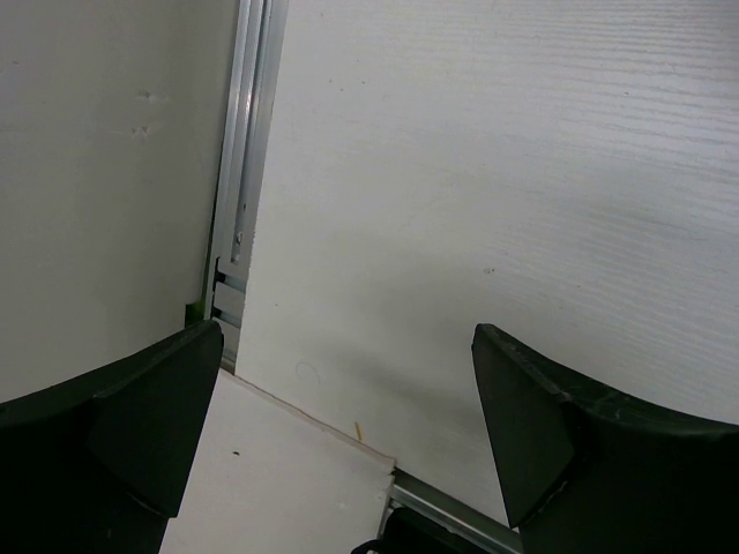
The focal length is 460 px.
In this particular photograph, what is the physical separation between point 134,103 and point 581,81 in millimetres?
267

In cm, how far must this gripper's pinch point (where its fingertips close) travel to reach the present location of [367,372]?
13.2

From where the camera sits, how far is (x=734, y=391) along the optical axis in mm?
188

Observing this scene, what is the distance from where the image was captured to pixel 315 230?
0.277 metres

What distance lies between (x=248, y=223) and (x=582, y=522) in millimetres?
289

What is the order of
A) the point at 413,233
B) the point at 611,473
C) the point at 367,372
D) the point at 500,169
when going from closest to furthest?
the point at 611,473, the point at 500,169, the point at 413,233, the point at 367,372

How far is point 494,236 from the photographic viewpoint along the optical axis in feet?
0.740

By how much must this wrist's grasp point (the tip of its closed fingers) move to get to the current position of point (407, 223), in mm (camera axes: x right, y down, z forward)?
(31, -48, 98)

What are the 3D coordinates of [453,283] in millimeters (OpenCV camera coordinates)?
(49, 1, 240)

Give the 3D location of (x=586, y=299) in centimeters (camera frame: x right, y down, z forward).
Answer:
(10.5, 0.8, 21.0)

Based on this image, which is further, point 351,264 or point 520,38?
point 351,264

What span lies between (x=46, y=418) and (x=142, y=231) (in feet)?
0.964

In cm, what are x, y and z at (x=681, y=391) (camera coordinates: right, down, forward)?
(14.1, 4.9, 19.7)

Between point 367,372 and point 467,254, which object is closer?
point 467,254

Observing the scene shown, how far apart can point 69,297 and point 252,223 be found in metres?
0.132

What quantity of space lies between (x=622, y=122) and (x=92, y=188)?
0.996 feet

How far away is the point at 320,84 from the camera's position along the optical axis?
0.261 metres

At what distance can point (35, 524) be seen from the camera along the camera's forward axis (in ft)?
0.231

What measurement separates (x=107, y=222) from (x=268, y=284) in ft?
0.396

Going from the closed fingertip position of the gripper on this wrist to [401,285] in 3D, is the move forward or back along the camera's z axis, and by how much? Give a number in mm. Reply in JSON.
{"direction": "forward", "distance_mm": 106}

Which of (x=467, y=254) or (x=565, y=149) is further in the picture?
(x=467, y=254)

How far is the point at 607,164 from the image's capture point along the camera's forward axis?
7.76 inches

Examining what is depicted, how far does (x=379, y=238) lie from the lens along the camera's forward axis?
0.844 feet

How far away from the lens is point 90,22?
0.850 feet

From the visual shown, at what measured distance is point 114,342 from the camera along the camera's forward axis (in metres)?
0.348

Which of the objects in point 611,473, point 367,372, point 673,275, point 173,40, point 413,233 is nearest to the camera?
point 611,473

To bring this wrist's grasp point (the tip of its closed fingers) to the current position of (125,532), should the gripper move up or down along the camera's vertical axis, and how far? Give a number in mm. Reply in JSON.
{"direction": "down", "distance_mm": 35}
